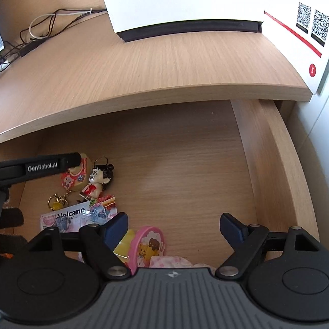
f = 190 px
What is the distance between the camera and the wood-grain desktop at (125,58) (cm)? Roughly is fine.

20 centimeters

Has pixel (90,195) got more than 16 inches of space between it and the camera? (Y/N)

N

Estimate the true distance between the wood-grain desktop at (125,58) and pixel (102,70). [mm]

31 millimeters

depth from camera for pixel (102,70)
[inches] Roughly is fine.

8 inches

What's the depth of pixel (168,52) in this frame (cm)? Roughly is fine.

19 centimeters

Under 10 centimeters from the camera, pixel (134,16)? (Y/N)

N

